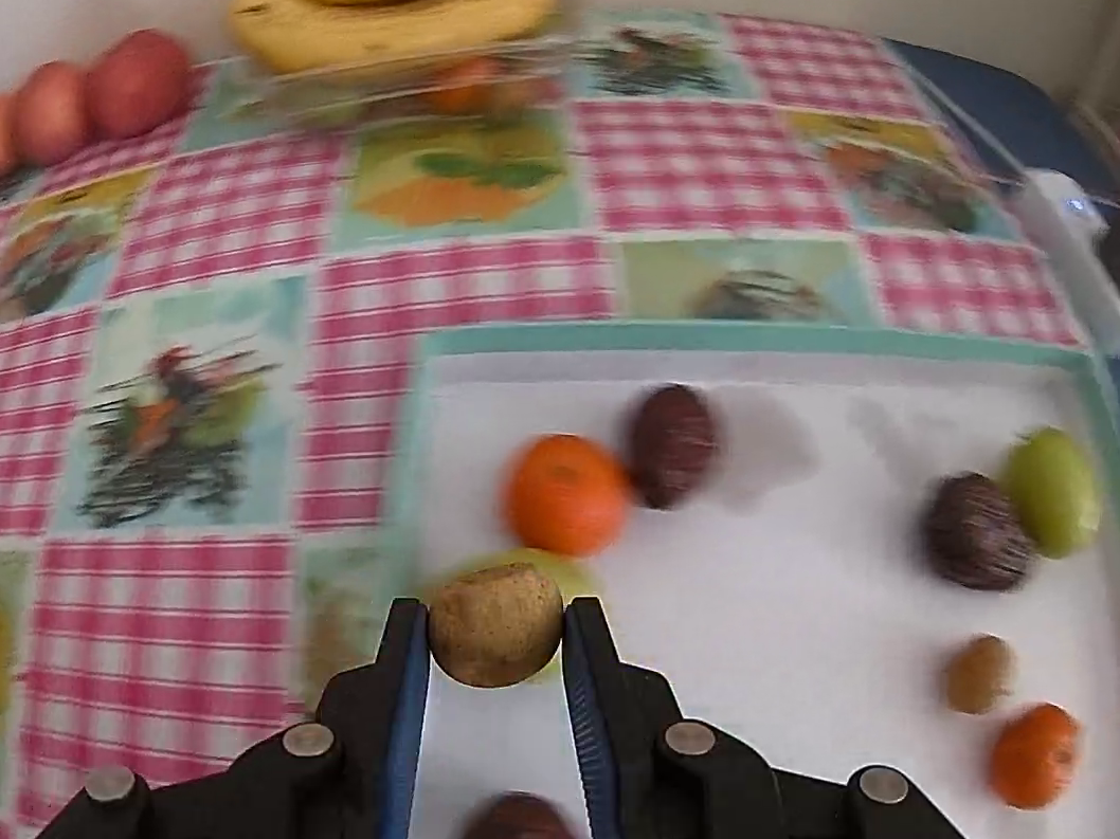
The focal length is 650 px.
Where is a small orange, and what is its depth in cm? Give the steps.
Position in the image: (564, 499)
Edges: (508, 479), (627, 510)
Size in pixels = sqrt((627 - 508)^2 + (510 - 479)^2) = 123 px
Actual size ≈ 3.6 cm
Depth = focal length * actual size / size in pixels = 650 * 3.6 / 123 = 19.0 cm
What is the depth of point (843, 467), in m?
0.21
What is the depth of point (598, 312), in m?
0.24
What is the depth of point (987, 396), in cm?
21.4
